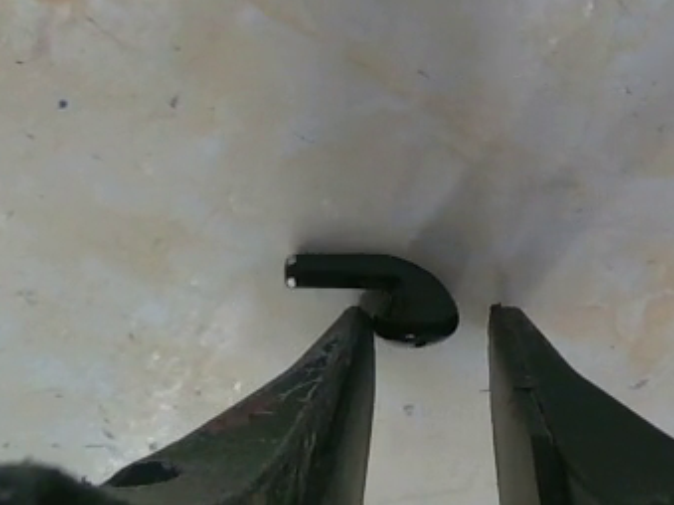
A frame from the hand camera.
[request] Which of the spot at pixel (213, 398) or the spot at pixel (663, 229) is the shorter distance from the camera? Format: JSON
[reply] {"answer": "spot at pixel (663, 229)"}
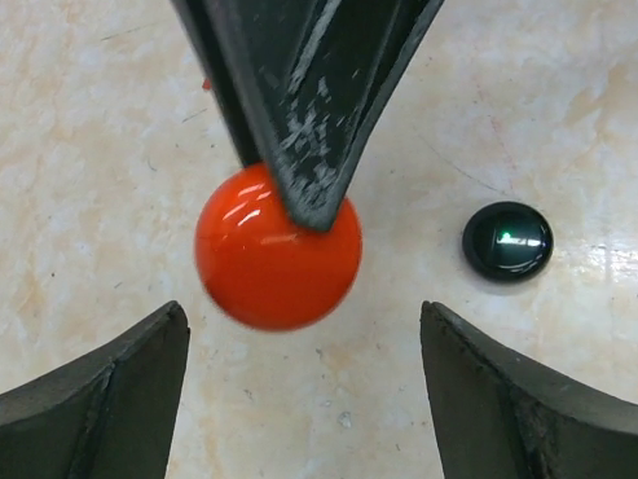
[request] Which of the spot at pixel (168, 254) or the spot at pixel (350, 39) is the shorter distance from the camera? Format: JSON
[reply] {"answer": "spot at pixel (350, 39)"}
